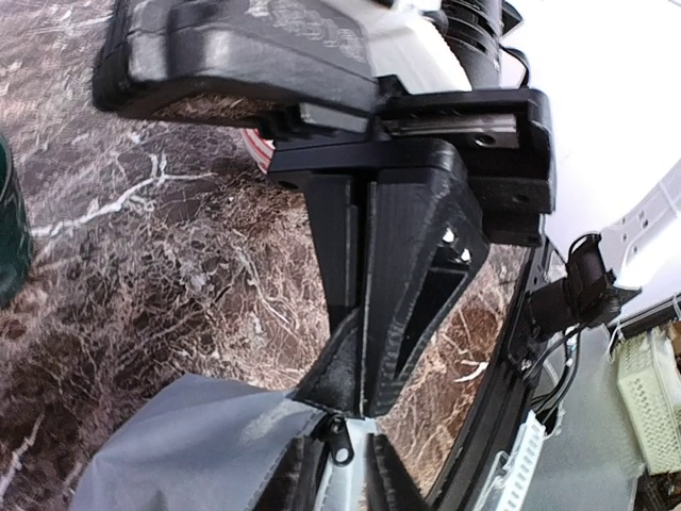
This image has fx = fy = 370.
For alignment with the dark green cup, how much vertical motion in the tool frame does the gripper need?
Answer:
According to the wrist camera, the dark green cup sits relative to the claw's center line at 0.040 meters up.
How far left/right must the TCP travel to sit in line with the dark green cup?
Answer:
The arm's lateral step to align the jaws with the dark green cup is 0.171 meters to the left.
How far should I advance the hand so its fingertips are level with the dark green cup?
Answer:
The remaining forward travel before the fingers are even with the dark green cup is 0.073 meters.
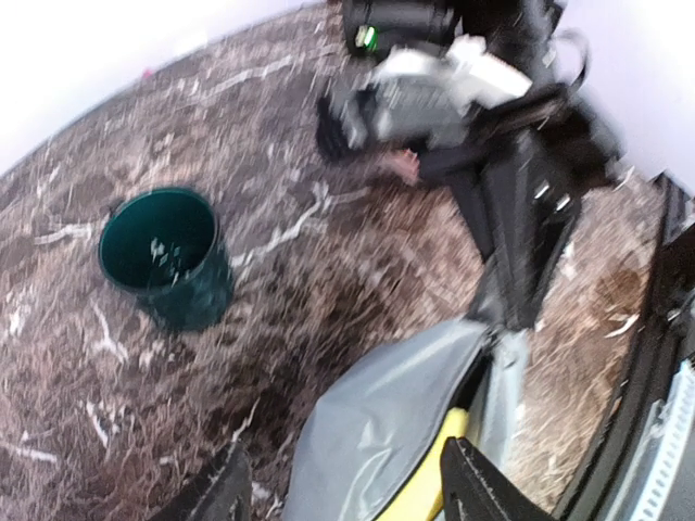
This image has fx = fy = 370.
For alignment with the yellow block, how much vertical motion in the tool frame does the gripper need?
Answer:
According to the wrist camera, the yellow block sits relative to the claw's center line at 0.080 meters down.
How far left/right must the TCP travel to sit in line with the yellow block?
Answer:
The arm's lateral step to align the jaws with the yellow block is 0.036 meters to the right.
How far should I advance the hand so its fingertips are level with the yellow block?
Answer:
The remaining forward travel before the fingers are even with the yellow block is 0.029 meters.
